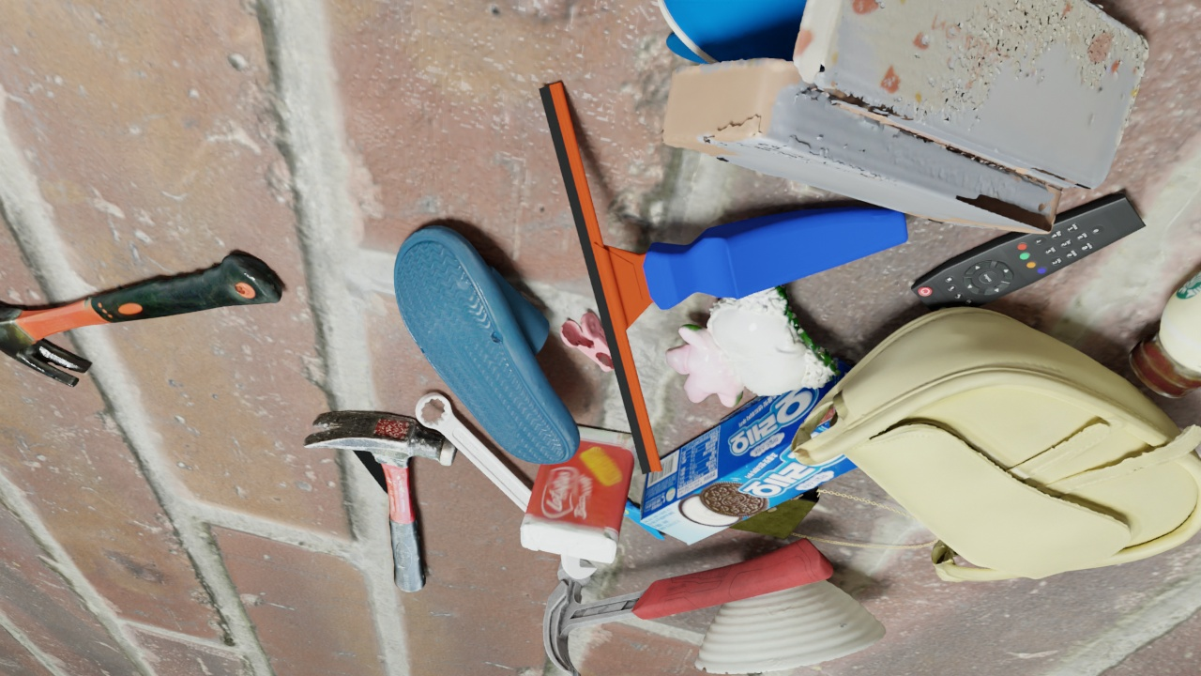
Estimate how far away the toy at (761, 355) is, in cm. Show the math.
Opposite edges: (667, 363), (806, 333)
Real size parallel to the image plane ≈ 9.8 cm
Size in pixels = √((806 − 667)² + (363 − 333)²) = 142 px
Focal length ≈ 860 px
Depth = focal length × real size / size in pixels = 860 × 9.8 / 142 = 59.4 cm
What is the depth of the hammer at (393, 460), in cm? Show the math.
Opposite edges: (314, 420), (423, 586)
Real size parallel to the image plane ≈ 20.6 cm
Size in pixels = √((423 − 314)² + (586 − 420)²) = 199 px
Depth = focal length × real size / size in pixels = 860 × 20.6 / 199 = 89.0 cm
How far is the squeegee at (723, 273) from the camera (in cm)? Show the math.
Opposite edges: (553, 81), (657, 471)
Real size parallel to the image plane ≈ 24.2 cm
Size in pixels = √((657 − 553)² + (471 − 81)²) = 404 px
Depth = focal length × real size / size in pixels = 860 × 24.2 / 404 = 51.5 cm
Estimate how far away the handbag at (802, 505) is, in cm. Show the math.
Opposite edges: (740, 522), (934, 543)
Real size parallel to the image plane ≈ 16.9 cm
Size in pixels = √((934 − 740)² + (543 − 522)²) = 195 px
Depth = focal length × real size / size in pixels = 860 × 16.9 / 195 = 74.5 cm
